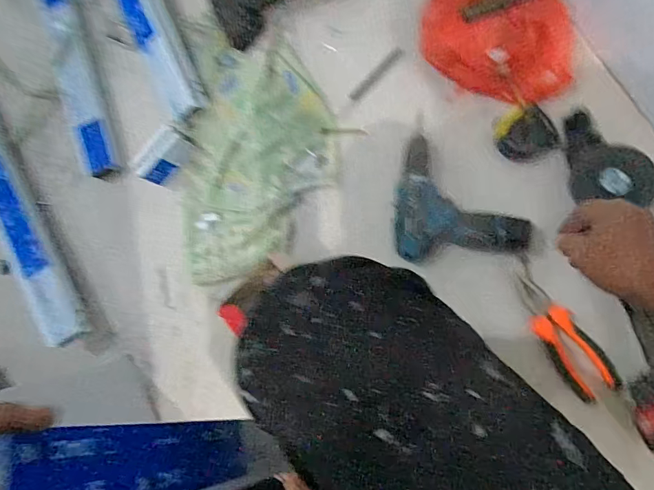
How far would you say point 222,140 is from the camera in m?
0.709

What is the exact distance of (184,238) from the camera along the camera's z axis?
0.725 metres

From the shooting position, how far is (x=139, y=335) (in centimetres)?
76.8

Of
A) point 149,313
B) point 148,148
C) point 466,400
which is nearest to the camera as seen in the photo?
point 466,400

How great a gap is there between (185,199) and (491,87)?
0.512m

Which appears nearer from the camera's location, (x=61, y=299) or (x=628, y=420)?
(x=628, y=420)

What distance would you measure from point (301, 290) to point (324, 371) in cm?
6.6

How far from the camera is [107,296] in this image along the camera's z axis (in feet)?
2.525

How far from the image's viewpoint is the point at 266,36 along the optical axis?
716 mm

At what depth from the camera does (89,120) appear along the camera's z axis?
2.425 feet

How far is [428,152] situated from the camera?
0.647 meters

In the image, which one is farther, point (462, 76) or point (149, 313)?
point (149, 313)

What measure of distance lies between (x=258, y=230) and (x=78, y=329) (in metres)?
0.358

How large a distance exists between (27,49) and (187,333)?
0.639m

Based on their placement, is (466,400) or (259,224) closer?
(466,400)

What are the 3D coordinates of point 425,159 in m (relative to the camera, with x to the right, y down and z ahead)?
(0.144, -0.126, 0.632)

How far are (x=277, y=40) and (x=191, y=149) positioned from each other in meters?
0.231

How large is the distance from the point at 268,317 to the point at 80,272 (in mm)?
592

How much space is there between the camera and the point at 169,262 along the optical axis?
738 millimetres

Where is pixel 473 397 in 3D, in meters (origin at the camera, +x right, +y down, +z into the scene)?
(0.116, 0.121, 0.342)

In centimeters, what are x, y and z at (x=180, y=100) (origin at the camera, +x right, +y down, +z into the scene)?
(-23.9, -23.6, 70.6)

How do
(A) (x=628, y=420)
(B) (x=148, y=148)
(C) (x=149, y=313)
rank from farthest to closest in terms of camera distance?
(C) (x=149, y=313) > (B) (x=148, y=148) > (A) (x=628, y=420)

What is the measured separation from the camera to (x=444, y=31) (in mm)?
627
